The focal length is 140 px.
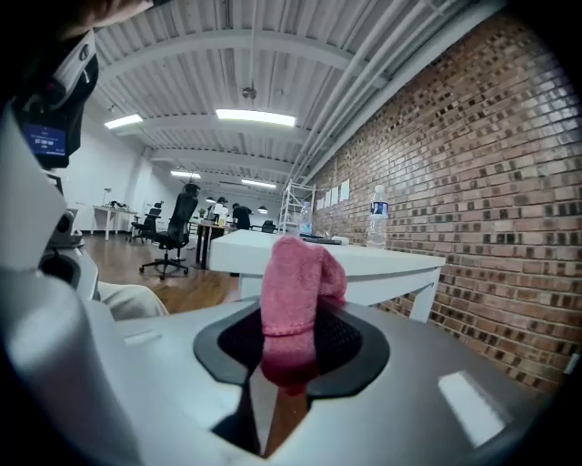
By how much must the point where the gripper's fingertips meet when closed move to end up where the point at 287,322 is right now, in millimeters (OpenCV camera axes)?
(3, 0, -38)

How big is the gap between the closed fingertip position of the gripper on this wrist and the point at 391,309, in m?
1.238

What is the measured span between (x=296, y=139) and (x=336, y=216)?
181.2cm

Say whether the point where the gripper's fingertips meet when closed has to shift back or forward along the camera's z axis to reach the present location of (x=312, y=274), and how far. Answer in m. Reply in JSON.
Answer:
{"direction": "back", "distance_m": 0.025}

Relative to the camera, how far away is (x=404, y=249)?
0.884 metres

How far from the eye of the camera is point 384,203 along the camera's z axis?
0.408 meters

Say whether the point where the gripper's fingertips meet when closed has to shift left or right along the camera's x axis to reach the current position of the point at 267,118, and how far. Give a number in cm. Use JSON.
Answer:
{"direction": "left", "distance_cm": 39.1}

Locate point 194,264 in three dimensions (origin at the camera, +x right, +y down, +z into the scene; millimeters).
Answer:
(-1760, 626, 2043)

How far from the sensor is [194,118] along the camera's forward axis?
2.097 meters

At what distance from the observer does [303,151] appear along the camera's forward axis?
280.8 centimetres

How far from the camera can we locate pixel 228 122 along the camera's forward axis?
89.68 inches

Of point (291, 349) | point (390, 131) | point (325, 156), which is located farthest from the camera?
point (325, 156)

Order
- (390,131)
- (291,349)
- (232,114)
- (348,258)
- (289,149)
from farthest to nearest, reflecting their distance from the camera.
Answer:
(289,149) → (232,114) → (390,131) → (348,258) → (291,349)

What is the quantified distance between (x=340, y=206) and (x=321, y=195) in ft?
2.916

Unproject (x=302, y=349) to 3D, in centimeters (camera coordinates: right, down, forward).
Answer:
(0.5, 7.4, 6.8)

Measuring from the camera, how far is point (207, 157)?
352.2 cm

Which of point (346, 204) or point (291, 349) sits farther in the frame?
point (346, 204)

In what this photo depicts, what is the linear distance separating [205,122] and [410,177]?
3.645 meters

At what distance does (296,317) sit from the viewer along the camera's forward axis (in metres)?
0.070

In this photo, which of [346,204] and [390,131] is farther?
[346,204]

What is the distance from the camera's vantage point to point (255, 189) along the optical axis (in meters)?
4.689

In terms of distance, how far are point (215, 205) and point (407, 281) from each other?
2.596 meters

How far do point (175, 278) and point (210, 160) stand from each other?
365.5 centimetres

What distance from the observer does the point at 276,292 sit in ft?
0.247

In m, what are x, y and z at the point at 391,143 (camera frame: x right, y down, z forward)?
(0.957, -0.845, 1.056)

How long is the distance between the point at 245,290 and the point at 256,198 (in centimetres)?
500.8

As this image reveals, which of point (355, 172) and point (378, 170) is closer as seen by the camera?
point (378, 170)
